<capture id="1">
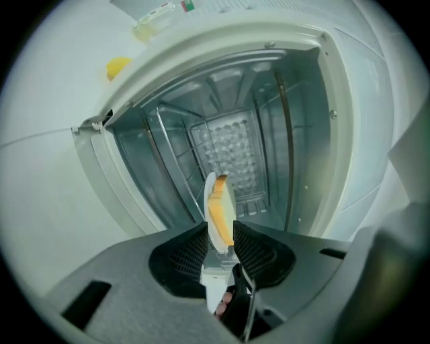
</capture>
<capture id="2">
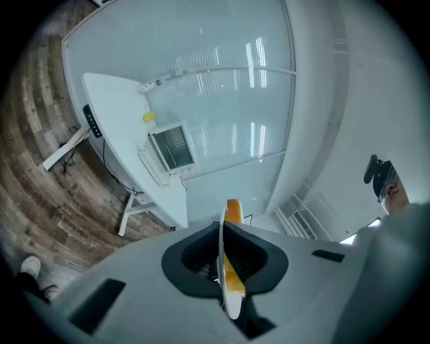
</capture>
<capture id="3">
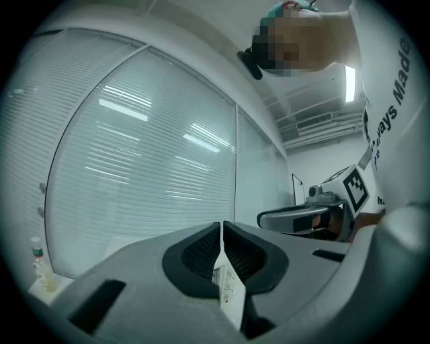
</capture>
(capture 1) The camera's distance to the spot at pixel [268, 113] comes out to 8 inches.
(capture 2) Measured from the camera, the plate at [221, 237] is 4 inches away.
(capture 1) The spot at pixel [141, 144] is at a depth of 5 inches.
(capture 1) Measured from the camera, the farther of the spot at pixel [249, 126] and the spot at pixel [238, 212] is the spot at pixel [238, 212].
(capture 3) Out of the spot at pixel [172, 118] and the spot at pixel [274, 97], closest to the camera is the spot at pixel [172, 118].
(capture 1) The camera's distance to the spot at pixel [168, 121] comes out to 6 inches.
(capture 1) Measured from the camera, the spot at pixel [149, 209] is 5 inches away.
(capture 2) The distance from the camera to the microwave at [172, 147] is 38 inches.
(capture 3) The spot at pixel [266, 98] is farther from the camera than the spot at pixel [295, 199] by 28 inches.
